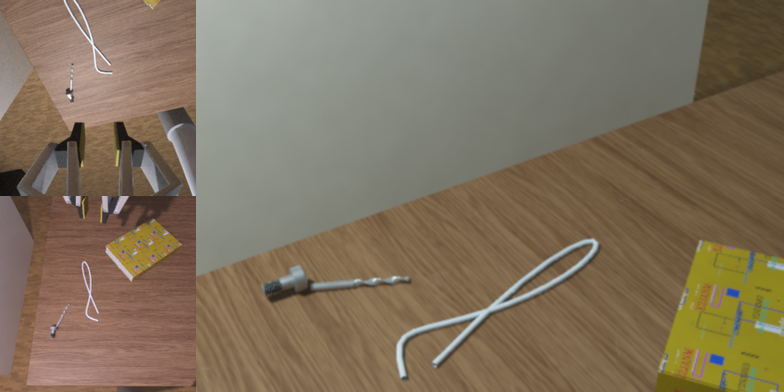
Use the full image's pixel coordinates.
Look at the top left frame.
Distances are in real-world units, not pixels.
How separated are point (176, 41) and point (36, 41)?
12.45 inches

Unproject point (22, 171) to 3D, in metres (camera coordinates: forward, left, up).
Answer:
(1.842, 0.787, -0.766)

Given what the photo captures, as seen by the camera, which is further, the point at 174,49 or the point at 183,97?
the point at 183,97

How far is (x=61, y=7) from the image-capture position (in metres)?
0.357

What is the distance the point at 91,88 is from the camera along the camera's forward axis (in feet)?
1.548

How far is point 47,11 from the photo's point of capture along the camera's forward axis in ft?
1.183

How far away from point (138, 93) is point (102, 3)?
24.1 centimetres

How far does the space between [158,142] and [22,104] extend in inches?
47.61

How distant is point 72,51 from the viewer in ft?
1.349

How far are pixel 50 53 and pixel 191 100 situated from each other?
0.397m

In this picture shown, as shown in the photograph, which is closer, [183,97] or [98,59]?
[98,59]

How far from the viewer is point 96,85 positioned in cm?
46.5

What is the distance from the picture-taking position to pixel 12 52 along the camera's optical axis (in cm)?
98.1

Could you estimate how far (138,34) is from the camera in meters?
0.388

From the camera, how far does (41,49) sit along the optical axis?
40.8 cm

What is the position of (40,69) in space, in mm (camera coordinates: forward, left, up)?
(438, 142, 71)
